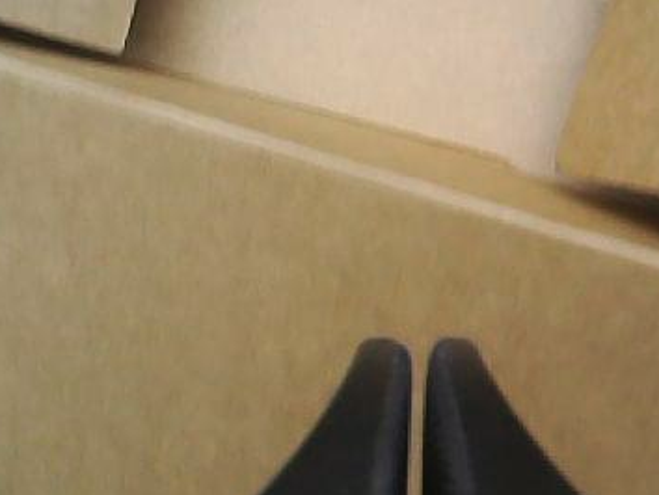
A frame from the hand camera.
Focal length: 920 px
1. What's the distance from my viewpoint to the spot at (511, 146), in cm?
31.0 centimeters
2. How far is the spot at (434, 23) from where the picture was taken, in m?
0.317 meters
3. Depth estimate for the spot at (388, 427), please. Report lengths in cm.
9.6 centimeters
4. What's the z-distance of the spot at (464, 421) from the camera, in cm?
9.6 centimeters
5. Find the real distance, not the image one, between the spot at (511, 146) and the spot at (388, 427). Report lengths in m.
0.228 meters
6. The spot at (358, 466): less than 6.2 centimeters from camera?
no
